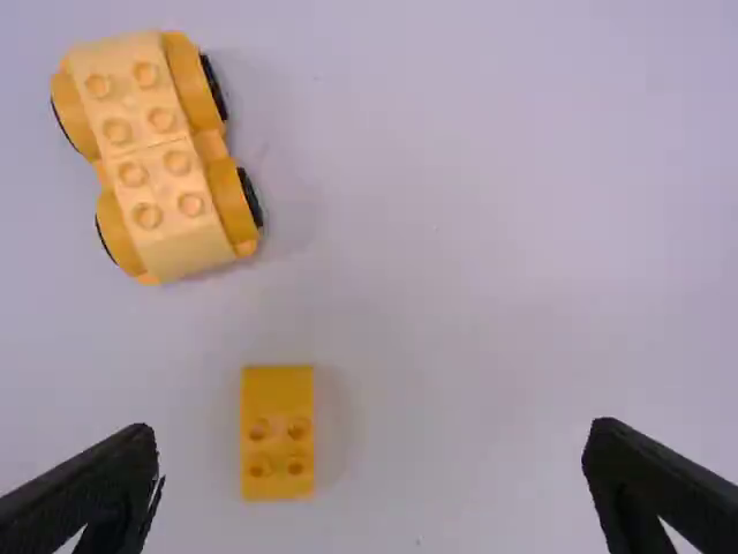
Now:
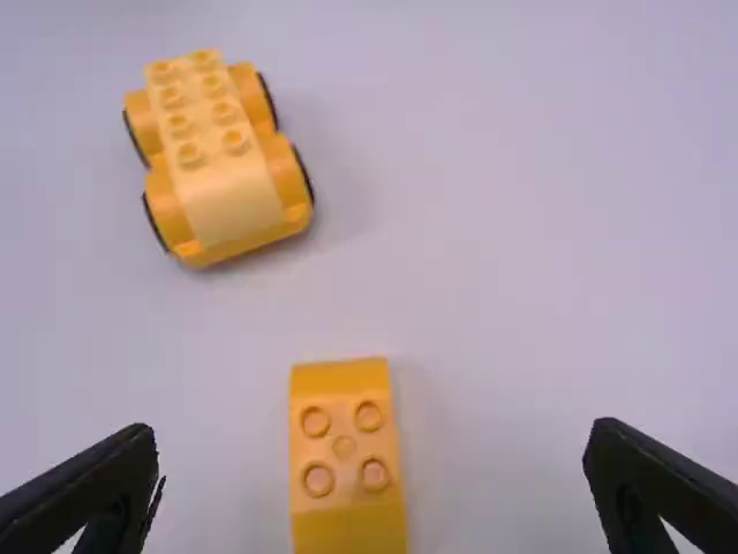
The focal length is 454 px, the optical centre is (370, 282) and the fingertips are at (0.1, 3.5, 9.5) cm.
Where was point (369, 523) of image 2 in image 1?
[291, 487]
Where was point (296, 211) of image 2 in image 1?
[246, 247]
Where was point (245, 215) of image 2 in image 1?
[196, 256]
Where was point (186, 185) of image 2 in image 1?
[135, 224]
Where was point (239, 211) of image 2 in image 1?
[191, 255]
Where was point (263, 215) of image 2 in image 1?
[214, 255]
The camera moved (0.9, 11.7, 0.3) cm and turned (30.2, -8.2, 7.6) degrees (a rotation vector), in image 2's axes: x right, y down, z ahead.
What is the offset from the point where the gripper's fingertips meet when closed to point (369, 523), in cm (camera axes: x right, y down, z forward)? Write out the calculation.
Match in image 1: (291, 487)
Lens distortion: small
Without the rotation = (291, 487) rotated by (-30.2, 8.2, -7.6) degrees = (398, 922)
Parallax in y = 922 - 523 = 399 px
Pixels from centre = 922 - 282 = 640 px
Depth = (focal length * move down - pixels from centre * move ahead) / parallax = (454 * 11.7 - 640 * 0.3) / 399 = (5311.8 - 192) / 399 = 5119.8 / 399 = 12.8 cm
Right of the camera = (x - centre x) * depth / focal length = (369 - 370) * 12.8 / 454 = 0.0 cm
Down from the camera = (y - centre y) * depth / focal length = (523 - 282) * 12.8 / 454 = 6.8 cm
From the fingertips = (right, down, depth) - fingertips = (0.0, 6.8, 12.8) - (0.1, 3.5, 9.5) = (-0.1, 3.3, 3.3) cm
Would closing now pinch that exact spot? no
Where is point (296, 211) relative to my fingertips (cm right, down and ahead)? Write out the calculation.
Match in image 1: (246, 247)
Lens distortion: small
Without the rotation = (246, 247) rotated by (-30.2, 8.2, -7.6) degrees = (318, 513)
Parallax in y = 513 - 211 = 302 px
Pixels from centre = 513 - 282 = 231 px
Depth = (focal length * move down - pixels from centre * move ahead) / parallax = (454 * 11.7 - 231 * 0.3) / 302 = (5311.8 - 69.3) / 302 = 5242.5 / 302 = 17.4 cm
Right of the camera = (x - centre x) * depth / focal length = (296 - 370) * 17.4 / 454 = -2.8 cm
Down from the camera = (y - centre y) * depth / focal length = (211 - 282) * 17.4 / 454 = -2.7 cm
From the fingertips = (right, down, depth) - fingertips = (-2.8, -2.7, 17.4) - (0.1, 3.5, 9.5) = (-2.9, -6.2, 7.9) cm
Would closing now pinch that exact spot? no
